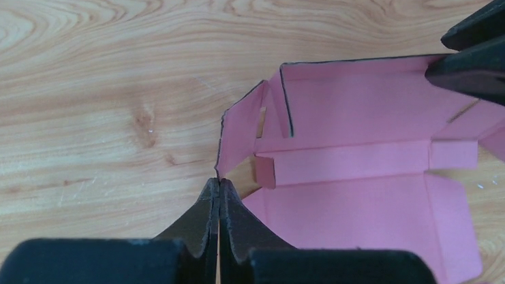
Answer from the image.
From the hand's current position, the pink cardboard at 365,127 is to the right.
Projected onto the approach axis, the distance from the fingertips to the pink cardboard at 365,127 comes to 4.4 cm.
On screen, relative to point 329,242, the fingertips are higher.
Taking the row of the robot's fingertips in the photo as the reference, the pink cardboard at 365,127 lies above it.
